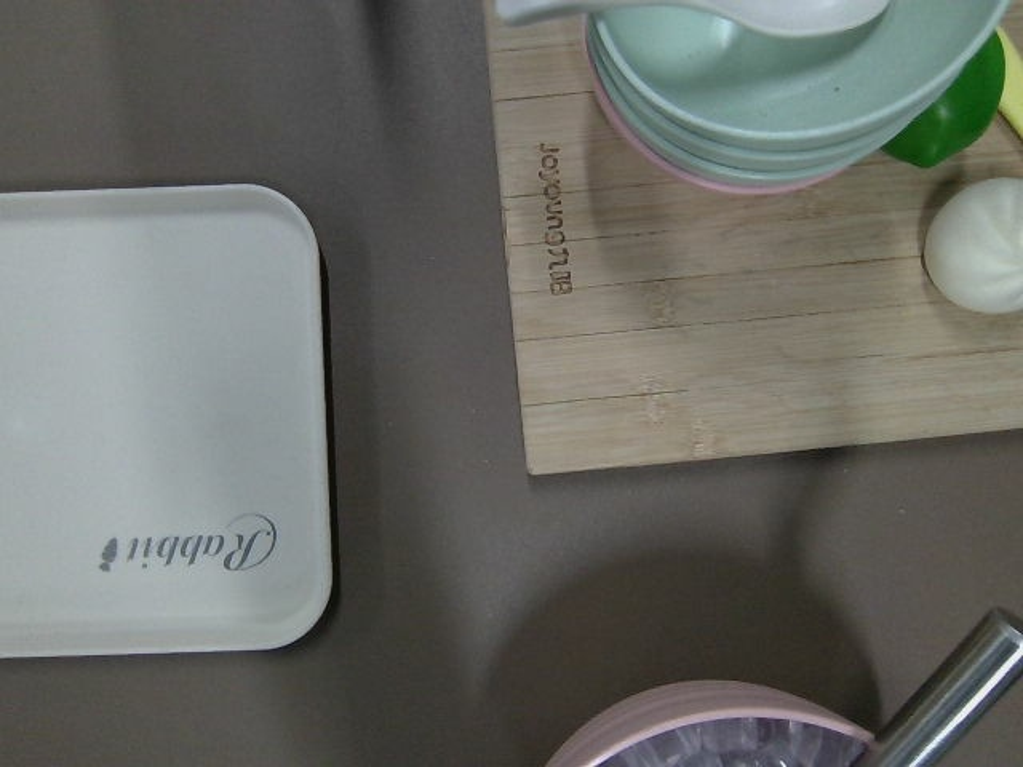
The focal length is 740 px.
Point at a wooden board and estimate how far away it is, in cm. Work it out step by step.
Location: (720, 302)
Edges: (507, 249), (936, 211)
Size in the image = sqrt((936 - 507)^2 + (249 - 211)^2) = 431 px
True size: about 20.2 cm
Depth = focal length * true size / size in the image = 740 * 20.2 / 431 = 34.7 cm
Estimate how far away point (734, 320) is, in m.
0.35
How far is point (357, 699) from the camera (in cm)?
36.8
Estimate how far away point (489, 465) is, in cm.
36.5
